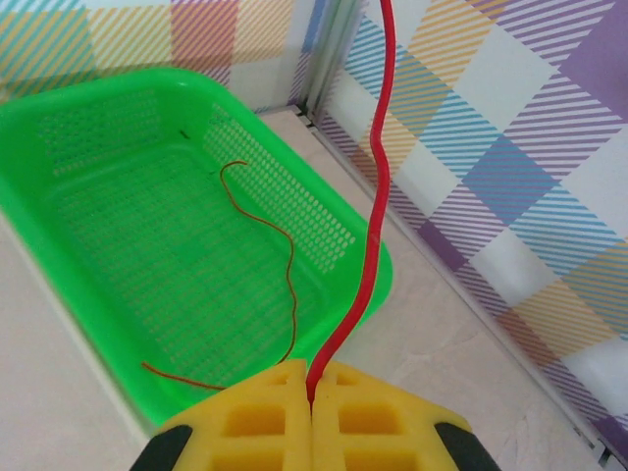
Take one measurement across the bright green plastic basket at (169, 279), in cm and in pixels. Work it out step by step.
Physical span ≈ 26.3 cm
Opposite edges: (60, 295), (286, 145)
Span in the image = sqrt((286 - 60)^2 + (295 - 145)^2) = 271 px
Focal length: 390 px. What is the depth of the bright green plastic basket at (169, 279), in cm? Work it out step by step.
Distance = focal length * physical span / span in the image = 390 * 26.3 / 271 = 37.8 cm
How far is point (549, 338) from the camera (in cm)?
52.1
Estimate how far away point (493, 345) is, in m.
0.485
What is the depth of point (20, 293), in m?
0.357
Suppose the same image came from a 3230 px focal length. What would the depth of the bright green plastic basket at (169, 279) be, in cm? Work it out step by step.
Distance = focal length * physical span / span in the image = 3230 * 26.3 / 271 = 313.5 cm
